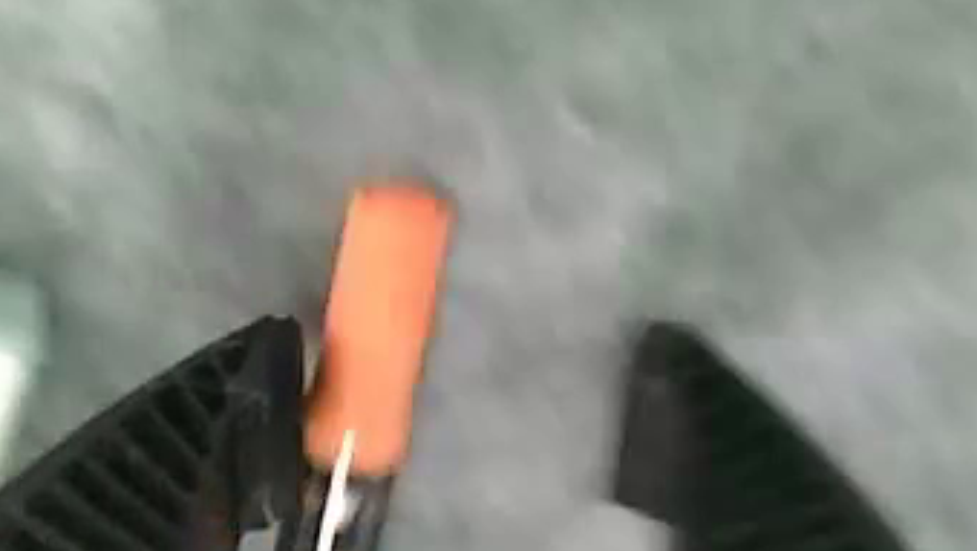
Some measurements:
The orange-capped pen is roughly 10 mm across.
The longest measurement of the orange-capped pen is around 27 mm.
